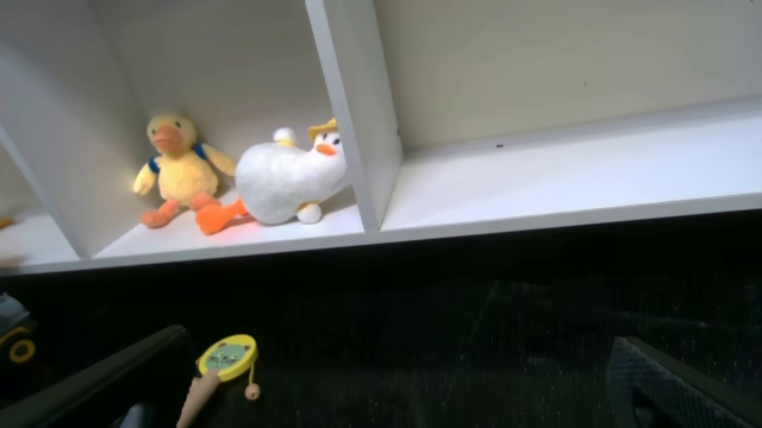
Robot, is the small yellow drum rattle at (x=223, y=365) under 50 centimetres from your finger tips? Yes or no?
yes
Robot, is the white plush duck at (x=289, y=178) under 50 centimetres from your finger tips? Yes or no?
yes
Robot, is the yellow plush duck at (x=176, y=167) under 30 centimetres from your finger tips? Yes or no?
no
